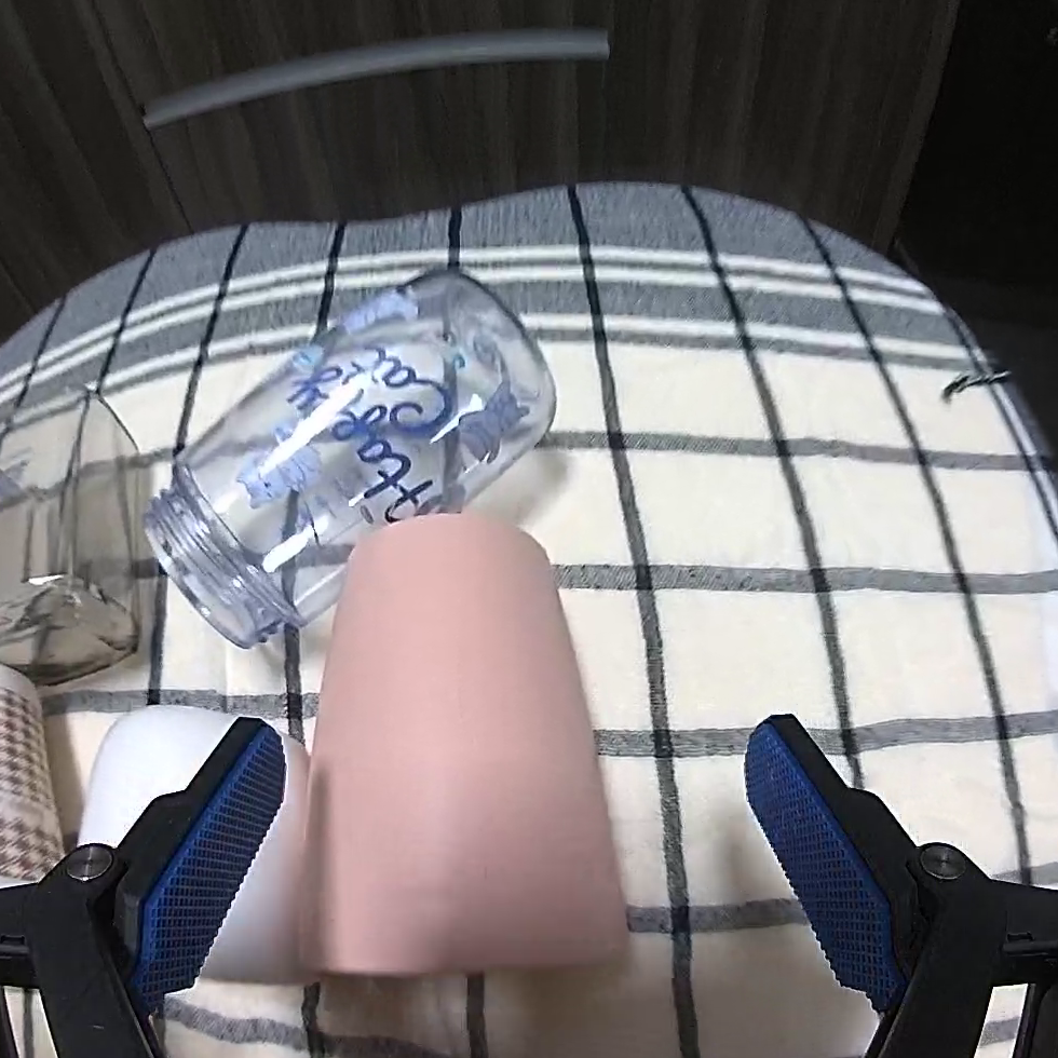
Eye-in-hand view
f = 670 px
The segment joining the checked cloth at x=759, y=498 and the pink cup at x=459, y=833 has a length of 16.1 cm.
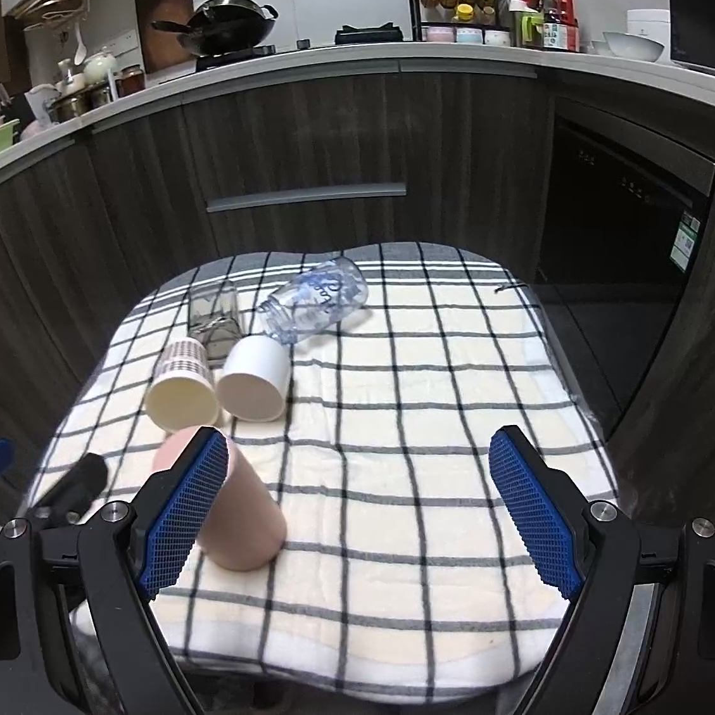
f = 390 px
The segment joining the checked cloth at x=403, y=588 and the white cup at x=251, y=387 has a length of 21.4 cm.
